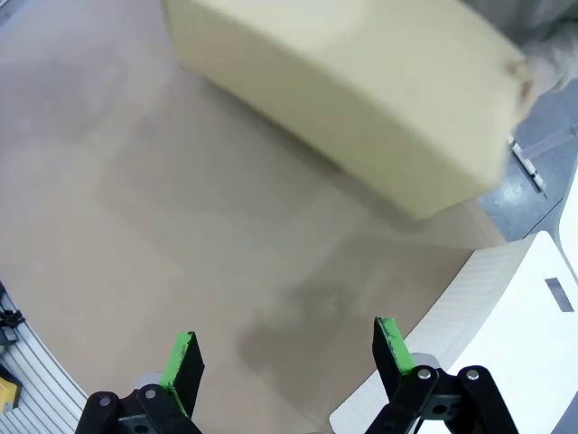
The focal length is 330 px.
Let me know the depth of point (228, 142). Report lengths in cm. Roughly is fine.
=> 42
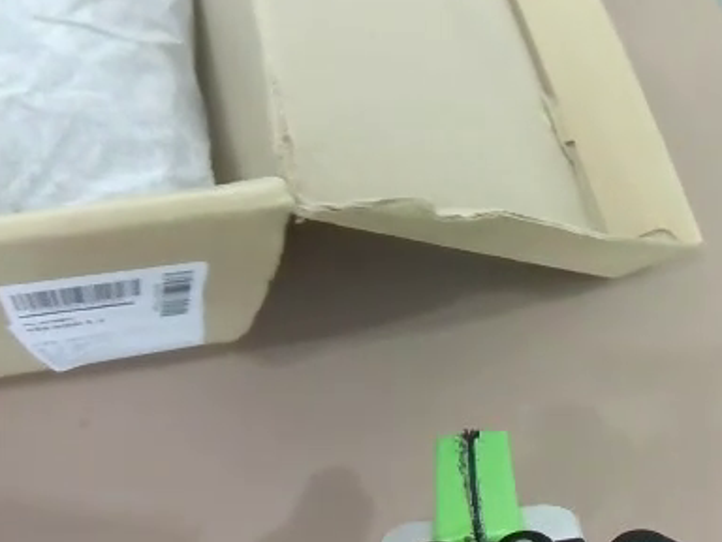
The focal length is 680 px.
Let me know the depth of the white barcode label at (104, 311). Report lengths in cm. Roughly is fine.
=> 17
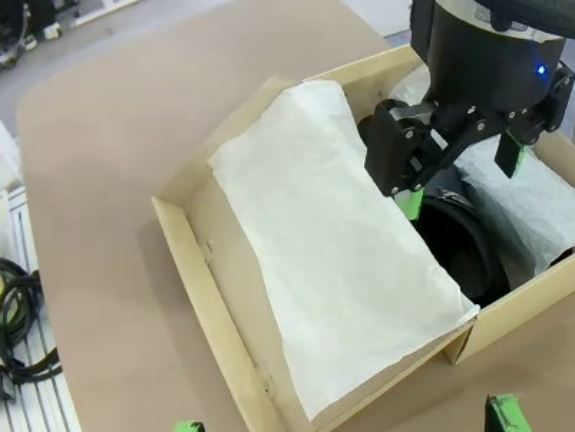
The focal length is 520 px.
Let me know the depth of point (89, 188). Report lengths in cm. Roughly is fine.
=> 73
